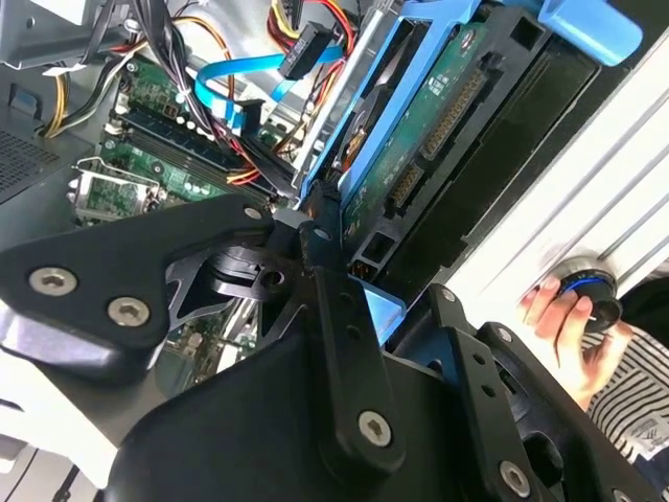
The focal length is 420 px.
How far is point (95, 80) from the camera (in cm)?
34.0
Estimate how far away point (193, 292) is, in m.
0.101
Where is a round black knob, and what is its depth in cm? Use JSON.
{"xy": [586, 276], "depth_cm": 41.2}
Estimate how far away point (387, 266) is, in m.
0.126
